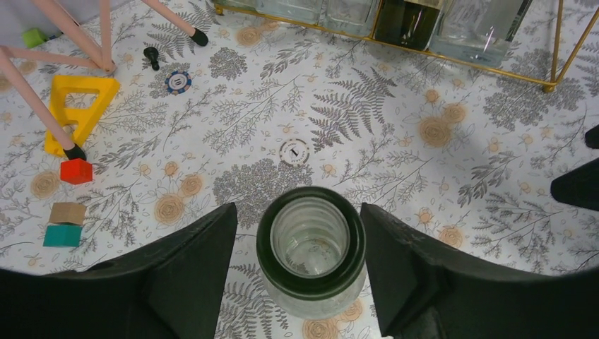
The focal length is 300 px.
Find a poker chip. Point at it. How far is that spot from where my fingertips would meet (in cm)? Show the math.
Where the fingertips would meet: pixel (296, 211), depth ≈ 14.9 cm
Poker chip: pixel (177, 82), depth ≈ 45.0 cm
Forward = object depth - fingertip depth = 45.0 - 14.9 = 30.1 cm
Right of the fingertips ≈ -18.2 cm
Down from the fingertips ≈ -15.3 cm
Total distance = √(forward² + right² + down²) = √(30.1² + (-18.2)² + (-15.3)²) = 38.4 cm
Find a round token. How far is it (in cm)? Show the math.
Position in the image: (294, 151)
Opposite edges: (279, 152), (309, 152)
Apparent size = 309 - 279 = 30 px
True size ≈ 3.9 cm
Depth = focal length × true size / apparent size = 300 × 3.9 / 30 = 39.0 cm
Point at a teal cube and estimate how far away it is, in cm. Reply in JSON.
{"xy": [63, 234], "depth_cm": 36.1}
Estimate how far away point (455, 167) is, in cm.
39.1
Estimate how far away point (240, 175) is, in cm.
40.1
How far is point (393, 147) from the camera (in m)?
0.40
